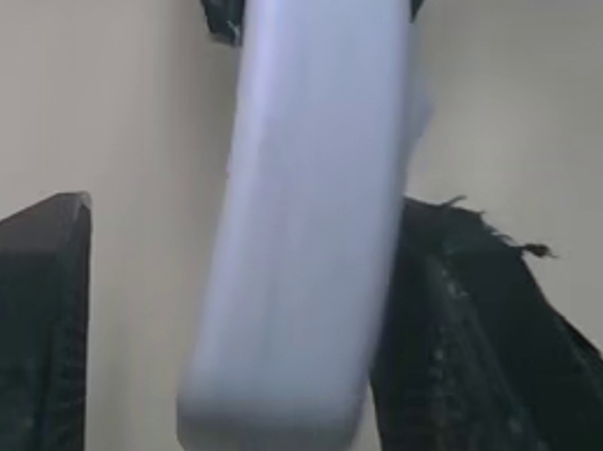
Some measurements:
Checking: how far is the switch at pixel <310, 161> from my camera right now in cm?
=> 7.3 cm
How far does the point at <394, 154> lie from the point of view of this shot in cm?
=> 7.5 cm
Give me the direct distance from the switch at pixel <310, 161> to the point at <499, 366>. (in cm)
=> 2.2 cm
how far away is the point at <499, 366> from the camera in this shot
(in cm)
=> 7.6 cm
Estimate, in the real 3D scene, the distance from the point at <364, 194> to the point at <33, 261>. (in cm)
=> 3.1 cm
